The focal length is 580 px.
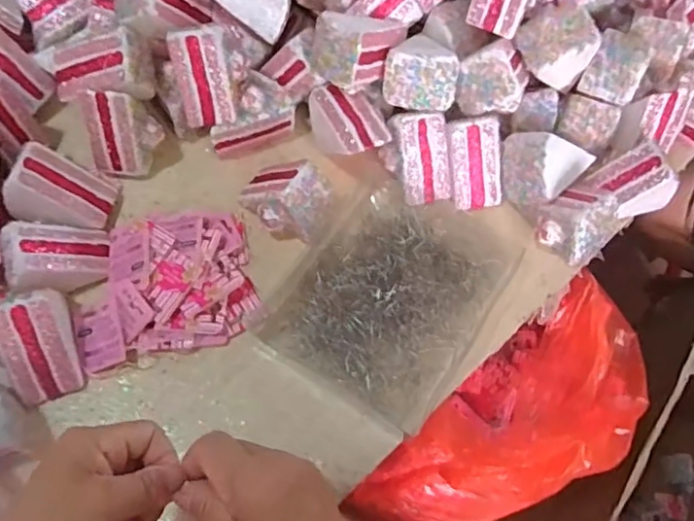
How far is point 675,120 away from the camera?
24.39 inches

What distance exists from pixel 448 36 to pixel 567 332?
37.3 centimetres

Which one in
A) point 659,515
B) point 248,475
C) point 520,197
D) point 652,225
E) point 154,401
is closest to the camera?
point 248,475

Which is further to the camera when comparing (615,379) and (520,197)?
(615,379)

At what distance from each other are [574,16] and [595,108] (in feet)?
0.32

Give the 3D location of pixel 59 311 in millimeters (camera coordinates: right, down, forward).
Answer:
(-251, 45, 507)

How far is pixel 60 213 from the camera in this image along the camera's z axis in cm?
55.4

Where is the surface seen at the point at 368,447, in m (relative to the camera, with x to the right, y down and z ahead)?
(0.019, 0.160, 0.496)

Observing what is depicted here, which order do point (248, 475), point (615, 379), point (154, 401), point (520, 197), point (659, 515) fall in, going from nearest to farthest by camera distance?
1. point (248, 475)
2. point (154, 401)
3. point (520, 197)
4. point (615, 379)
5. point (659, 515)

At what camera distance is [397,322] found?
548mm

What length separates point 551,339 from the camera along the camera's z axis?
2.343 feet

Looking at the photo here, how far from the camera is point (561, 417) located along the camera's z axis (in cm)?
68.2

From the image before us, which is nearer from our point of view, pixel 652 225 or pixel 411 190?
pixel 411 190

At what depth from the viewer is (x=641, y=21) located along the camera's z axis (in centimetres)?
60.7

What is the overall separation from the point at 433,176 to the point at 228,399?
29.9 cm

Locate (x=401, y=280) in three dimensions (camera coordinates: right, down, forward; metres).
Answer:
(0.053, 0.019, 0.559)

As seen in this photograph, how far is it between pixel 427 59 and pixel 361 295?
233 mm

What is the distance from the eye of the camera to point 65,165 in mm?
560

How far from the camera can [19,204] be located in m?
0.54

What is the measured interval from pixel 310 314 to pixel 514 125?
294mm

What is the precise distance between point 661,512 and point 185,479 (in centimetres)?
137.3

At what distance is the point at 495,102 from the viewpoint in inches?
22.36

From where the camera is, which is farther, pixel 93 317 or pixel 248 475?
pixel 93 317
